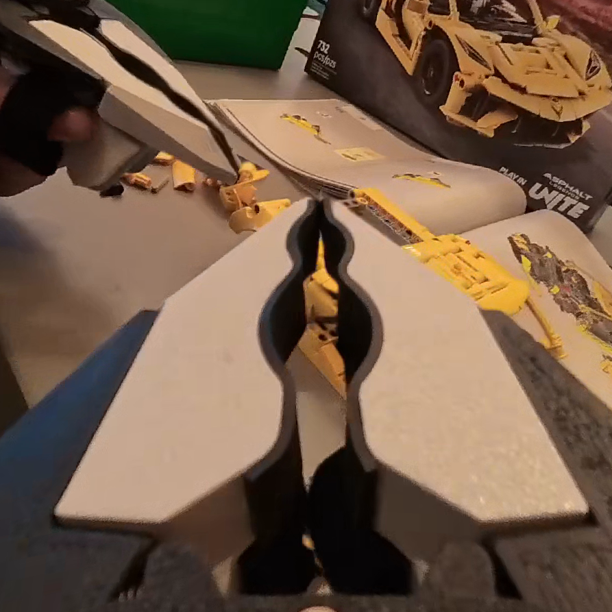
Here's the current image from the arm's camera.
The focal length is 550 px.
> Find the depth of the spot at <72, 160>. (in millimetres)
252mm
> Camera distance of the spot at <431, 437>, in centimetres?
7.4cm
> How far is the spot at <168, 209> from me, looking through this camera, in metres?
0.371m
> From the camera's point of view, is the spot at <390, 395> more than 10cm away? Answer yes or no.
no
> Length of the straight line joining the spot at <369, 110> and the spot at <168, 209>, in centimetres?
35.1cm
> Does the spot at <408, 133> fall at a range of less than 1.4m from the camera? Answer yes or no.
yes
